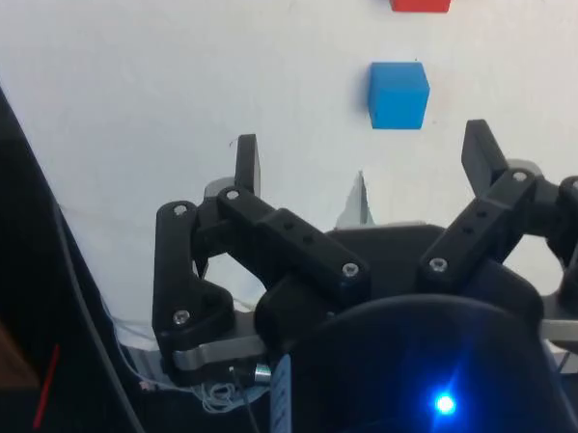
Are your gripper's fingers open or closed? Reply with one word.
Open
How far back from the lens is the blue cube at (x=399, y=94) (cm)?
roughly 55.9 centimeters
Could you estimate how far the spot at (x=123, y=2) is from the camera (cm)?
roughly 55.0 centimeters
What distance separates the spot at (x=80, y=230) from the camera (cm)?
roughly 77.0 centimeters
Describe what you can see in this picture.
A black two-fingered gripper with a glowing blue light reaches over a white surface holding a blue cube and a partly visible red block.
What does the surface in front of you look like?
It is a plain white, flat surface with a few small marks.
What's the camera's distance to the spot at (x=31, y=333) (cm)?
roughly 116.8 centimeters
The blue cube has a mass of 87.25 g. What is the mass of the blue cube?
87.25 g
